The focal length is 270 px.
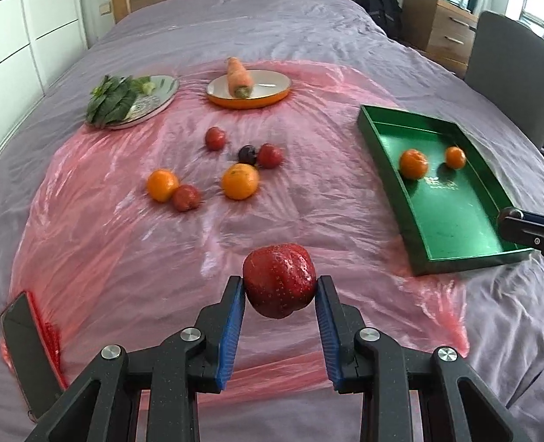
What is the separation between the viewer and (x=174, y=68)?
560 mm

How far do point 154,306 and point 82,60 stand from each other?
43.89 inches

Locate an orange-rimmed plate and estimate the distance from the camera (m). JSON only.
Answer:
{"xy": [271, 82], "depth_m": 0.510}

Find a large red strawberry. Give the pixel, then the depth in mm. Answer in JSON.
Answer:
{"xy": [279, 269], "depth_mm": 112}

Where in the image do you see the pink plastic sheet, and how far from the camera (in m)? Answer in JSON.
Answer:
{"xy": [110, 234], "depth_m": 0.273}

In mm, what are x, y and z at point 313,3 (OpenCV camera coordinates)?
(213, -1143, 1058)

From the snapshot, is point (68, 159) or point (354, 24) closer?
point (68, 159)

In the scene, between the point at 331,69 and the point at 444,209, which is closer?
the point at 444,209

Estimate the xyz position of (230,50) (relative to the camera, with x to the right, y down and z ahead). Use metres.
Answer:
(-0.122, -0.492, 0.657)

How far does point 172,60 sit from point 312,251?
0.66 m

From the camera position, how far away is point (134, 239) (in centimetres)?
27.3

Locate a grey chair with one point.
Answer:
[512,64]

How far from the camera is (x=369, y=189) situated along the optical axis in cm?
32.7

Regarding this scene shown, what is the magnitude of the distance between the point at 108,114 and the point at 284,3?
3.802 feet

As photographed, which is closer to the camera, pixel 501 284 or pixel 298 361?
pixel 298 361

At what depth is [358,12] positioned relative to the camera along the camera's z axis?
111.1 cm

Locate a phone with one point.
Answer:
(25,356)

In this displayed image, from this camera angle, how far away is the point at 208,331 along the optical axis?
0.08m

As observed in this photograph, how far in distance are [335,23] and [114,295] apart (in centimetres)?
133.6

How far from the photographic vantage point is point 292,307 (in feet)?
0.37

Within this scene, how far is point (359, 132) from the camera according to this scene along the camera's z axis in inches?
15.93

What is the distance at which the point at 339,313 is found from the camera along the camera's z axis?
3.56 inches

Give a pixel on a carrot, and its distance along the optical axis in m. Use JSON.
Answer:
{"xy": [238, 77], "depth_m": 0.448}
